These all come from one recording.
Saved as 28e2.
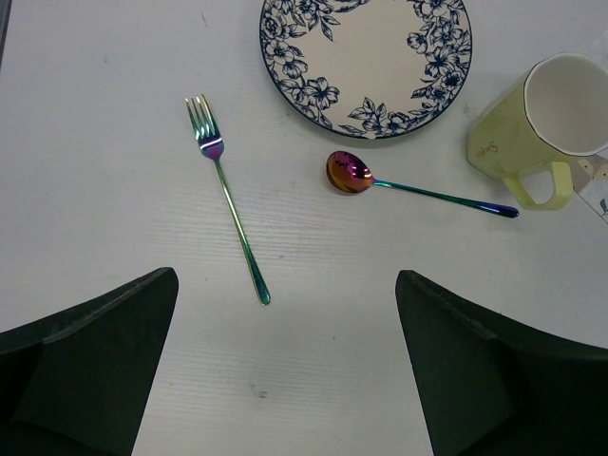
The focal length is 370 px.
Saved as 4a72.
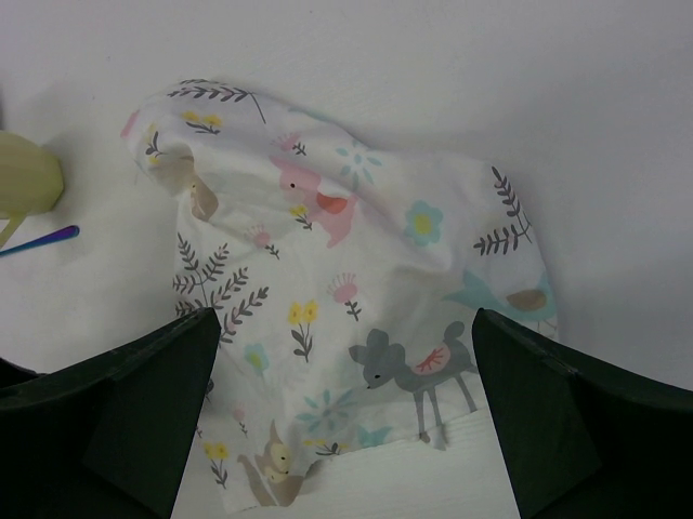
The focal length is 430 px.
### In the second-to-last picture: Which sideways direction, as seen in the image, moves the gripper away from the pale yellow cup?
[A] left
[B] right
A

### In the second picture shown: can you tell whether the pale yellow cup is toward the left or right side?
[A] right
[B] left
B

